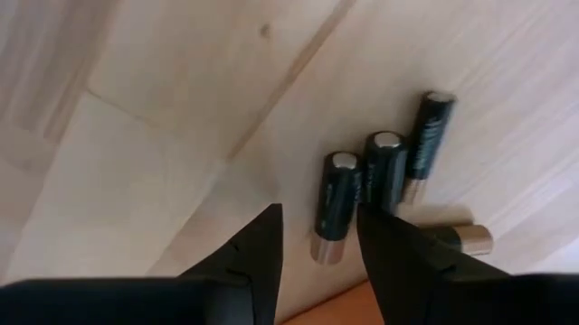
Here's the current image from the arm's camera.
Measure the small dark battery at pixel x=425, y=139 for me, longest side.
Approximately 0.042 metres.
